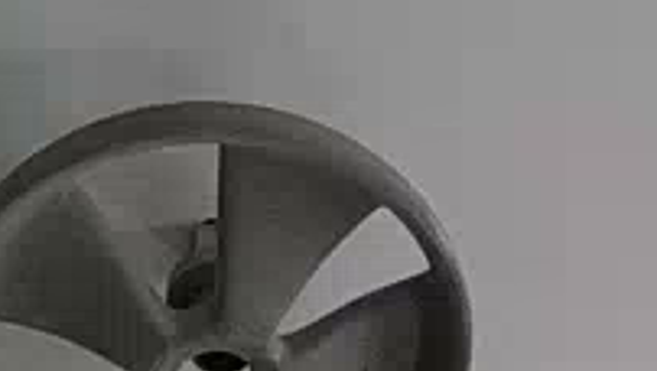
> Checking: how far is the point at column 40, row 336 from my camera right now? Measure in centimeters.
49.6
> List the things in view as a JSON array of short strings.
["grey spoked wheel-like object", "plain grey background"]
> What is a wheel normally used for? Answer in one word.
Rolling
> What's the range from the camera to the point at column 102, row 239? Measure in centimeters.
34.4
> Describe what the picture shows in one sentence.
A dark grey, round object with broad spokes and a hole in its hub, partly cut off at the left and bottom edges, is seen against a plain grey background.
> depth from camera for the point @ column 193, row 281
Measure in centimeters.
41.1
